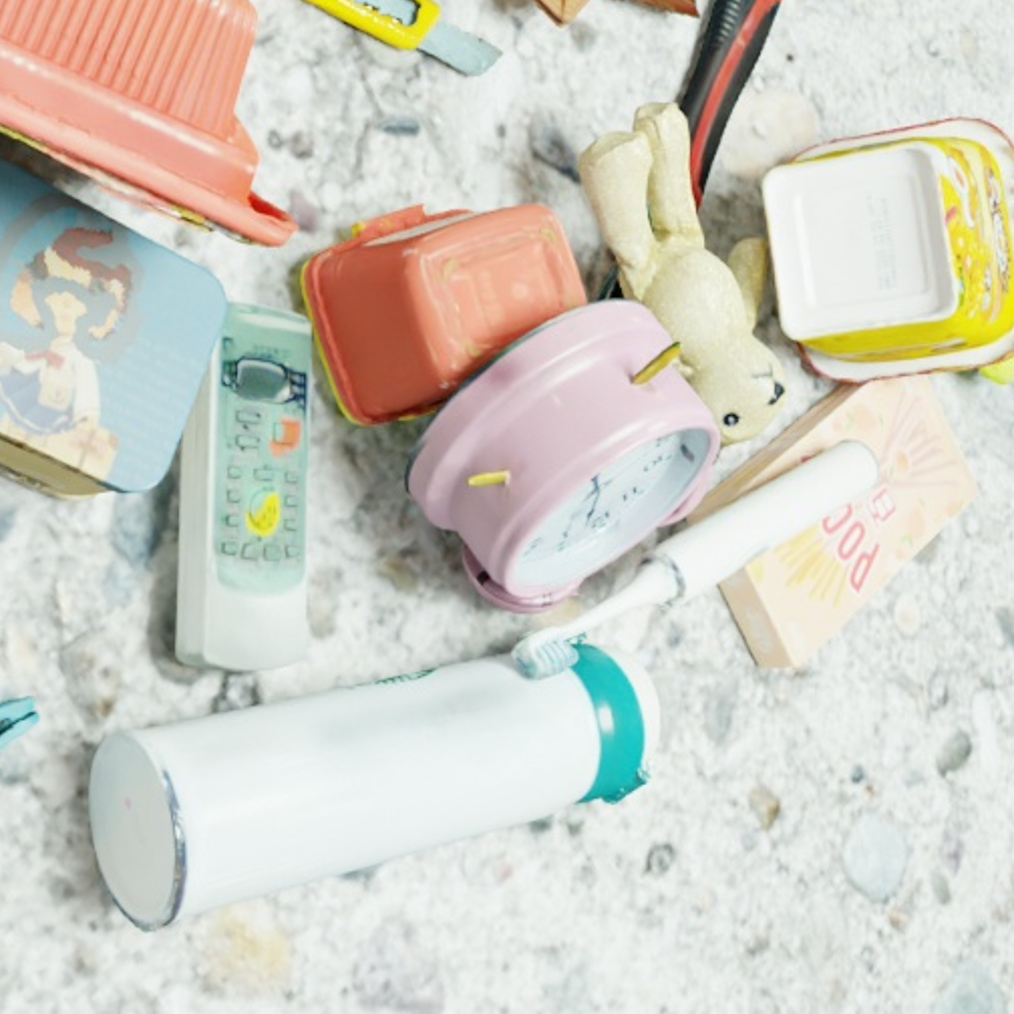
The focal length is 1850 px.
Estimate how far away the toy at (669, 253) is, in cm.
78.1
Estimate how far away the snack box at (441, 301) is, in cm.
72.1
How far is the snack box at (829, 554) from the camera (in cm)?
86.7
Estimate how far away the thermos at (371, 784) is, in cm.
68.9
